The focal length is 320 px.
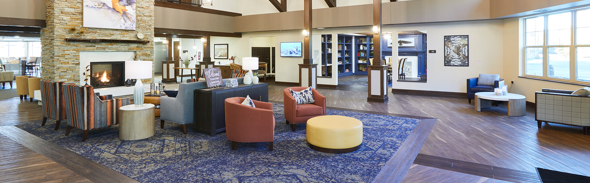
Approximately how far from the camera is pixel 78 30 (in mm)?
8126

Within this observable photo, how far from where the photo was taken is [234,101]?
14.7 ft

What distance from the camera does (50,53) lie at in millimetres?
8006

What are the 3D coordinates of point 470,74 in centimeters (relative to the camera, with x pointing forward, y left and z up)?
(931, -508, 49)

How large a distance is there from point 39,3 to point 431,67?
421 inches

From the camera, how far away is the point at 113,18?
863cm

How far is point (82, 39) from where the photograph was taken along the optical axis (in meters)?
8.11

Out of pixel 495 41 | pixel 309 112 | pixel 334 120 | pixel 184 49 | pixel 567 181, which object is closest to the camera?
pixel 567 181

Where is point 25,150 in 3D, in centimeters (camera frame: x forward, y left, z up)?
(436, 361, -78)

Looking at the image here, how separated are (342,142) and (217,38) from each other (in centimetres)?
1232

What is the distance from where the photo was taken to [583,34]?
6.18 m

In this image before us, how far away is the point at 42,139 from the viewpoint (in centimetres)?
488

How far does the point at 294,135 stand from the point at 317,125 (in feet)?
2.75

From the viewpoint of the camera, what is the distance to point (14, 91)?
10408 millimetres

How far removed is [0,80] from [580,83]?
55.5 feet

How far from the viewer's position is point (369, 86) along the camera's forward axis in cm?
865

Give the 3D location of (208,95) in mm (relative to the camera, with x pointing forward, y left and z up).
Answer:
(4966, 1324, -56)

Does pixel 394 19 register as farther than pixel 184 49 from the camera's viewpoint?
No

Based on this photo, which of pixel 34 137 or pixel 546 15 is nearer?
pixel 34 137

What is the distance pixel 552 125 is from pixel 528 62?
2856mm

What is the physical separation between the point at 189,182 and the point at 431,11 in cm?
834

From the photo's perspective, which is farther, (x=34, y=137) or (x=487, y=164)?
(x=34, y=137)

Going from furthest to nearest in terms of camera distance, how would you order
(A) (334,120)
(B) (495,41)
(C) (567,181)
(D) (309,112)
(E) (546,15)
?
(B) (495,41) > (E) (546,15) > (D) (309,112) > (A) (334,120) > (C) (567,181)
